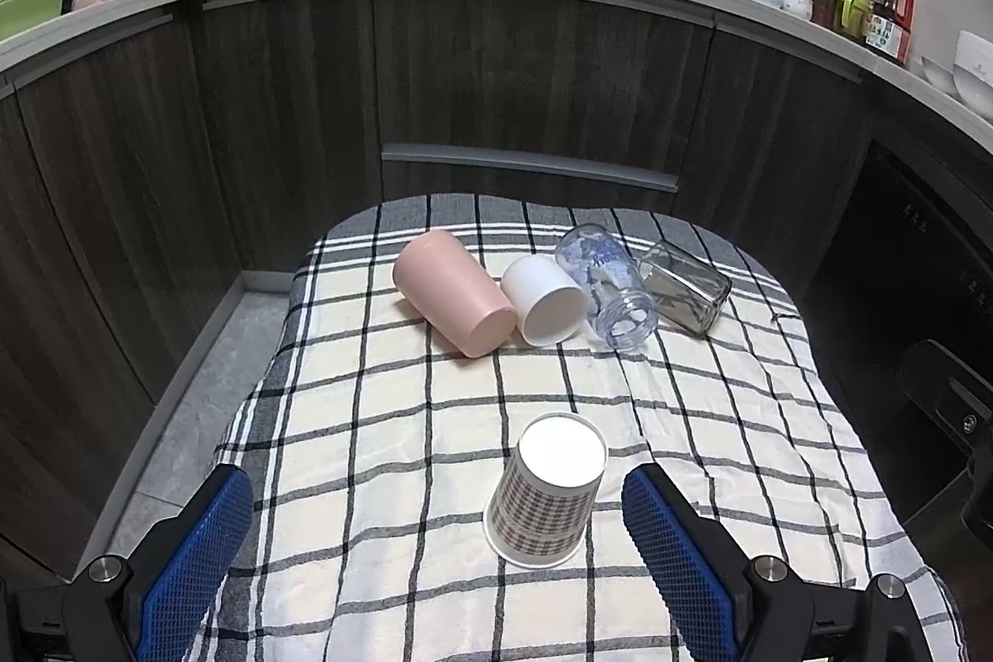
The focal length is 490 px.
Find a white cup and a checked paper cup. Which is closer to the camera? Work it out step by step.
White cup: at (544, 299), depth: about 39.7 cm
Checked paper cup: at (548, 491), depth: about 24.0 cm
Compare the depths: 24.0 < 39.7
Answer: checked paper cup
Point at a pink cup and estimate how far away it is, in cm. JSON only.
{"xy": [453, 291], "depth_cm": 40.2}
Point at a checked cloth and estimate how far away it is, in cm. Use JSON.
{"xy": [412, 652], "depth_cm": 24.6}
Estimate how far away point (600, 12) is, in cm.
63.9
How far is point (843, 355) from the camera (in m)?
0.74
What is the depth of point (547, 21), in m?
0.67
